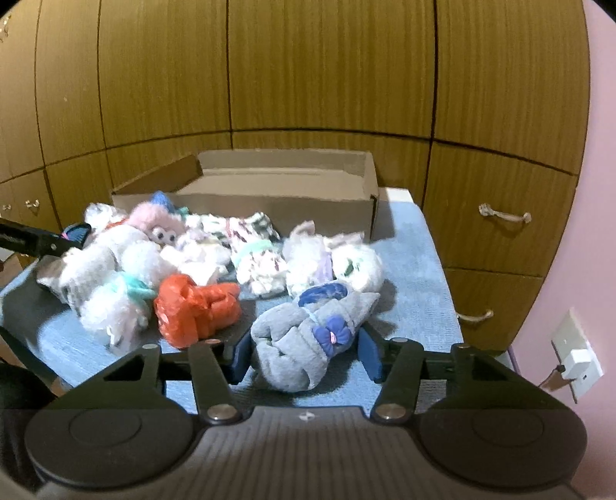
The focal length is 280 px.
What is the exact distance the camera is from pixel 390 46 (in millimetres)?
387

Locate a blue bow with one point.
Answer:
(338, 332)

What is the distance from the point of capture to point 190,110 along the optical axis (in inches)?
20.61

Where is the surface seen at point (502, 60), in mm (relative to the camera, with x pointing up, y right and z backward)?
(357, 352, -331)

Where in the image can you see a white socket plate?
(568, 334)

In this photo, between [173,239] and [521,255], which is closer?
[173,239]

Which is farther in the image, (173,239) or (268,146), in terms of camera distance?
(268,146)

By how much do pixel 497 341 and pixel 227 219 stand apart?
30.47 inches

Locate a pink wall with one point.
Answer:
(600, 192)

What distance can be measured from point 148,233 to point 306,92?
0.393m

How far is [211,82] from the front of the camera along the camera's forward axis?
48.3cm

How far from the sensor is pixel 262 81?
47.5cm

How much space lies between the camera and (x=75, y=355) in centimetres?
17.0

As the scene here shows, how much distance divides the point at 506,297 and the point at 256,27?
815 millimetres

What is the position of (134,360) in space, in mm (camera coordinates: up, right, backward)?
(-32, -54, -75)

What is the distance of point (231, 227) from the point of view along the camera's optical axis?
0.907 feet

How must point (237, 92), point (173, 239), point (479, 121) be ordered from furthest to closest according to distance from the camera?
point (237, 92)
point (479, 121)
point (173, 239)

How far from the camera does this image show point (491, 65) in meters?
0.346

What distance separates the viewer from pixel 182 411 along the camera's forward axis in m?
0.053

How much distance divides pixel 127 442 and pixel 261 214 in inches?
10.34
